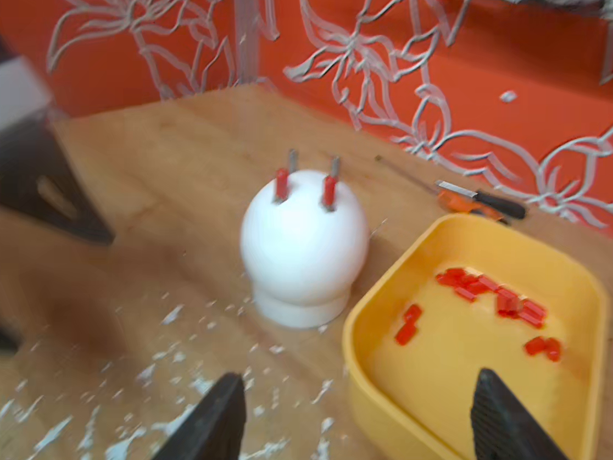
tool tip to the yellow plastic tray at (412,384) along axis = 141 millimeters.
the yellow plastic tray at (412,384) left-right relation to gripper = Right.
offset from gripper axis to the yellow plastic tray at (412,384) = 42 millimeters to the right, then 189 millimeters down.
